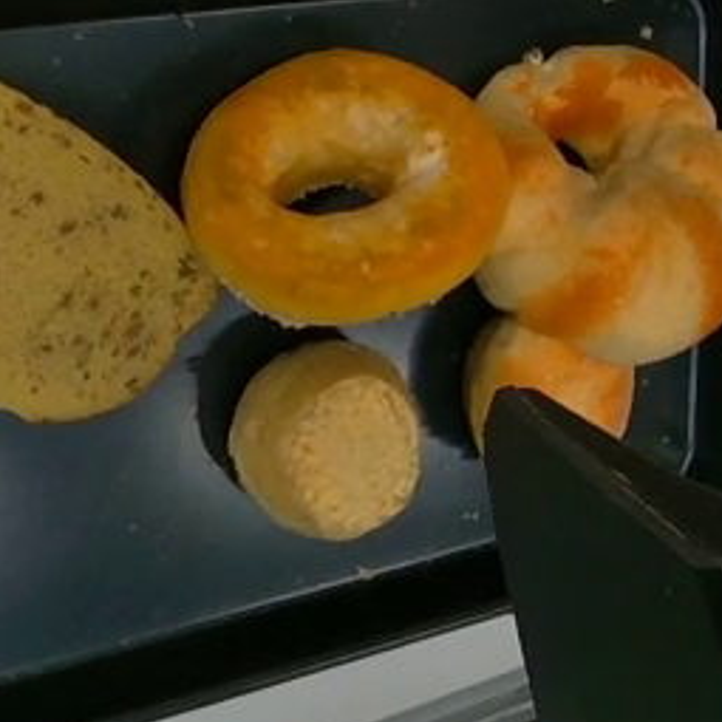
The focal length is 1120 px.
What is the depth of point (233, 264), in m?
0.32
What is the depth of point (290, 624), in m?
0.40
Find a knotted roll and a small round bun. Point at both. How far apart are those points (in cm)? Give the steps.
Knotted roll: at (621, 193), depth ≈ 35.5 cm
Small round bun: at (329, 440), depth ≈ 35.2 cm
Gap across the image ≈ 12.2 cm
Depth gap = 35.5 - 35.2 = 0.3 cm
Straight-line distance = √(gap across the image² + depth gap²) = √(12.2² + 0.3²) = 12.2 cm
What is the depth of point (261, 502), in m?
0.37
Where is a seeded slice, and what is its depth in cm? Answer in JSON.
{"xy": [29, 247], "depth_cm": 31.6}
